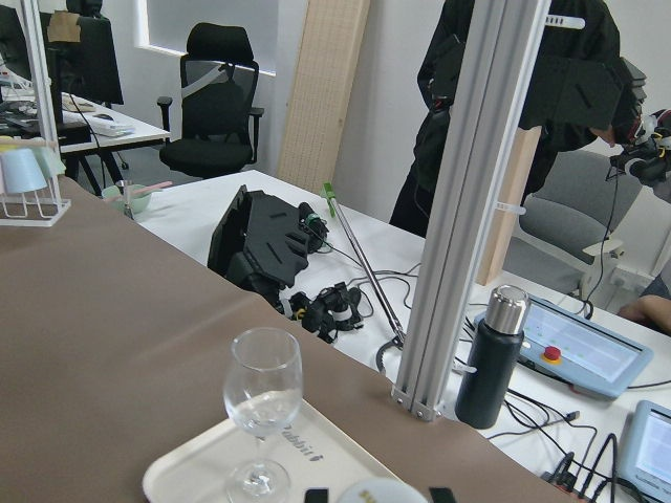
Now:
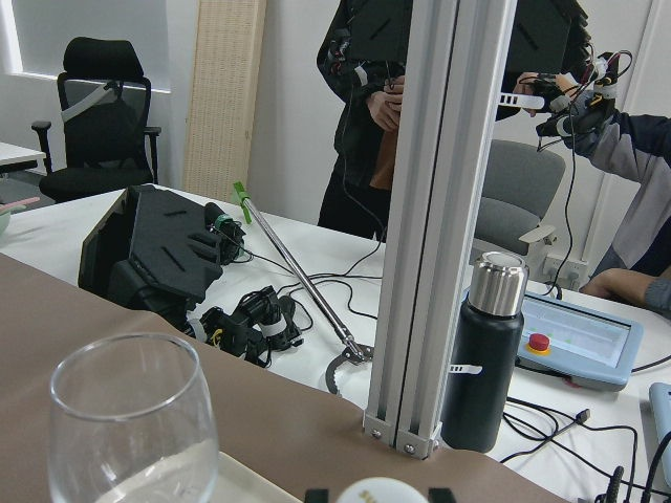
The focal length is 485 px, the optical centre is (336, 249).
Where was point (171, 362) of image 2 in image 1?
[284, 344]
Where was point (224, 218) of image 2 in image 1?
[313, 217]
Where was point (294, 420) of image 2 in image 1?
[346, 383]
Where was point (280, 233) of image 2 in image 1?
[357, 230]
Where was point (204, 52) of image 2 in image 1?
[309, 44]
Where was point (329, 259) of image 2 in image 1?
[395, 257]
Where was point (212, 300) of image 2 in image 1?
[299, 285]
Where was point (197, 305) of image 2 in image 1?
[287, 288]
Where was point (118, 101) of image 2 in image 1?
[230, 81]
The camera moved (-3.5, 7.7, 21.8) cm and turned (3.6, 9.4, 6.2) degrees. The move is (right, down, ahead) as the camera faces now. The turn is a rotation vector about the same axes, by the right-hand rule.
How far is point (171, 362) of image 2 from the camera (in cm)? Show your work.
In image 1: (284, 344)
Lens distortion: small
With the camera's turn undone = (284, 344) rotated by (-3.6, -9.4, -6.2) degrees = (213, 389)
Disparity in x = 213 - 171 = 42 px
Pixels from centre = 213 - 336 = -123 px
Depth = (focal length * move right - pixels from centre * move ahead) / disparity = (485 * (-3.5) - (-123) * 21.8) / 42 = (-1697.5 - (-2681.4)) / 42 = 983.9 / 42 = 23.4 cm
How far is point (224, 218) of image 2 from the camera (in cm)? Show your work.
In image 1: (313, 217)
Lens distortion: small
With the camera's turn undone = (313, 217) rotated by (-3.6, -9.4, -6.2) degrees = (230, 254)
Disparity in y = 254 - 218 = 36 px
Pixels from centre = 254 - 249 = 5 px
Depth = (focal length * move down - pixels from centre * move ahead) / disparity = (485 * 7.7 - 5 * 21.8) / 36 = (3734.5 - 109) / 36 = 3625.5 / 36 = 100.7 cm
